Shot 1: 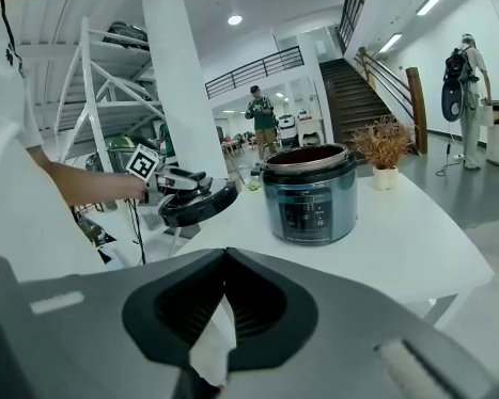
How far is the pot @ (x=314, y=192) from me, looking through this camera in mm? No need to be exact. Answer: 311 millimeters
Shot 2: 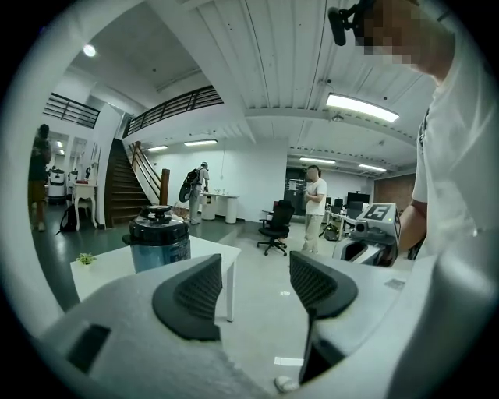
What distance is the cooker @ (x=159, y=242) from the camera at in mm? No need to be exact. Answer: 311 millimeters
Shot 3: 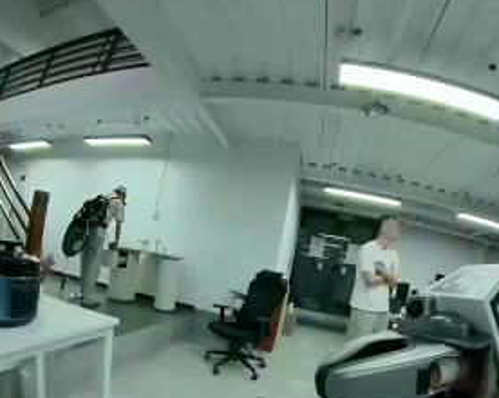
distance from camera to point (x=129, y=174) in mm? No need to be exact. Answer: 4374 millimeters
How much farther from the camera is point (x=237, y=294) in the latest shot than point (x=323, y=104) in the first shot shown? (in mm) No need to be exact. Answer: 1075 millimeters
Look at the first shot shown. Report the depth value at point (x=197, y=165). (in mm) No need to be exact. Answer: 983 millimeters
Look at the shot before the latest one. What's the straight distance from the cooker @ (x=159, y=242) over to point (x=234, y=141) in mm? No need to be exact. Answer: 3708 millimeters
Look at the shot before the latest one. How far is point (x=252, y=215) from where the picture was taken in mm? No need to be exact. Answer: 3399 millimeters
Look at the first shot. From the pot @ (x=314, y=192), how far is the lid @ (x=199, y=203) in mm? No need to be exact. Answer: 253 millimeters
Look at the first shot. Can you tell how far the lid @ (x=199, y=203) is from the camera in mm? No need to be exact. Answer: 373 millimeters
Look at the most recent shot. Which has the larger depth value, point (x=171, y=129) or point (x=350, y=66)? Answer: point (x=171, y=129)
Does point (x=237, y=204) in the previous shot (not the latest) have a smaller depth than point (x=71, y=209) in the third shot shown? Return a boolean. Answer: true
